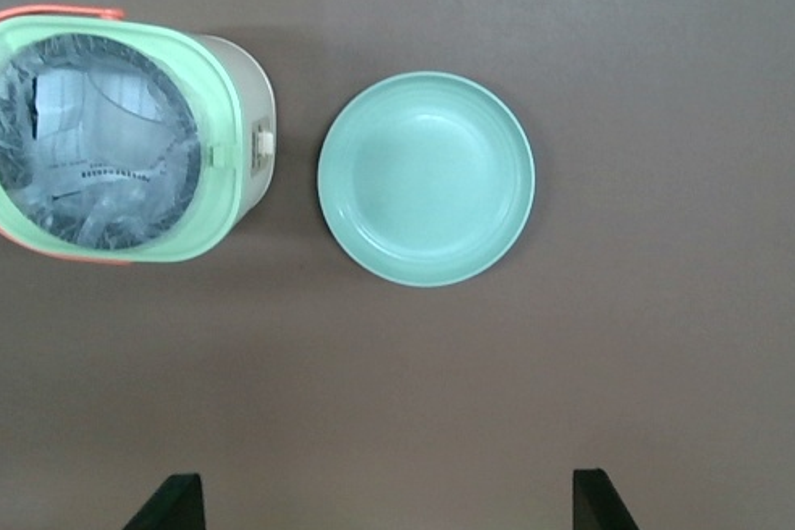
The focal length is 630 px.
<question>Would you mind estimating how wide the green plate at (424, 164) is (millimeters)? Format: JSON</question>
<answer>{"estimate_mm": 197}</answer>
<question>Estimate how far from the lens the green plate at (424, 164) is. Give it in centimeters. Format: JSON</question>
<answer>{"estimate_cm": 58.3}</answer>
